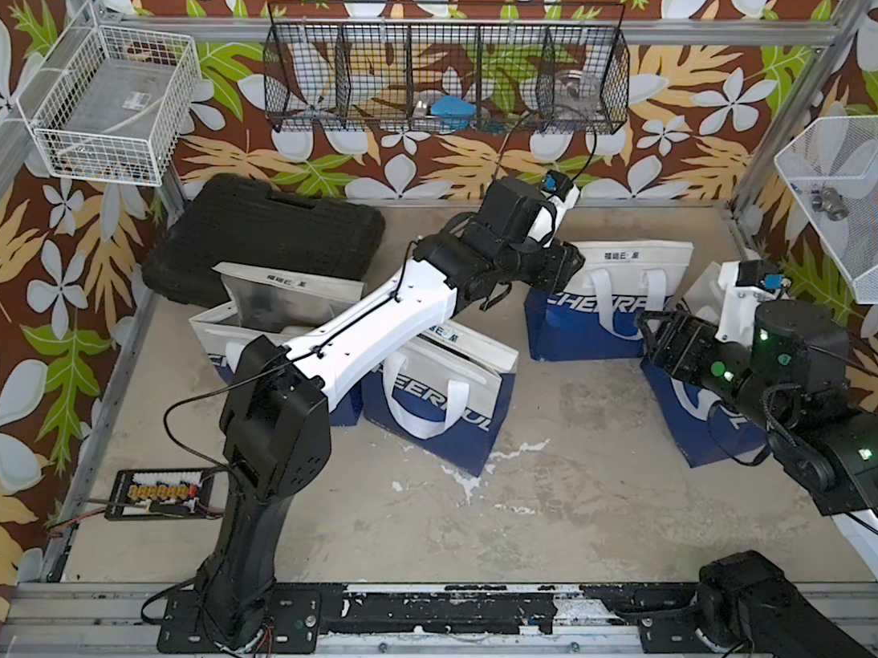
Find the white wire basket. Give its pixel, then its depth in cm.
(109, 103), 86.4 cm
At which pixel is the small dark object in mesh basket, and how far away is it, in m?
(828, 200), 0.864 m
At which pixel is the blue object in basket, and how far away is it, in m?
(452, 111), 0.966 m
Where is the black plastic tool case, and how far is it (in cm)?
(231, 221), 112.2 cm
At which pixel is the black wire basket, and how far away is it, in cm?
(359, 67), 99.7 cm
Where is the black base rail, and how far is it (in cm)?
(600, 617), 77.3 cm
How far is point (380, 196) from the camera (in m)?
1.28
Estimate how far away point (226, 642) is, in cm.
67.7
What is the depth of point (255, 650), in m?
0.73
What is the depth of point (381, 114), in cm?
109.9
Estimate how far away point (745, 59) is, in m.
1.01
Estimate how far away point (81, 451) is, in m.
0.94
